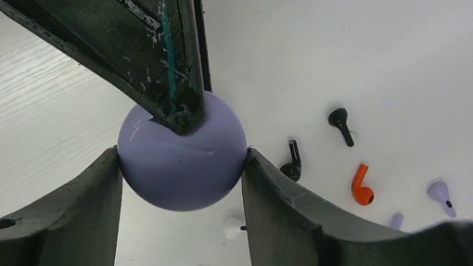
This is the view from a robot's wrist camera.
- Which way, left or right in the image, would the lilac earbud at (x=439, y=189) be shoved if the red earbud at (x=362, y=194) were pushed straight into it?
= right
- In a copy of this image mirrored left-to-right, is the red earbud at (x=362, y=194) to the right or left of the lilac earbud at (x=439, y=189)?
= right
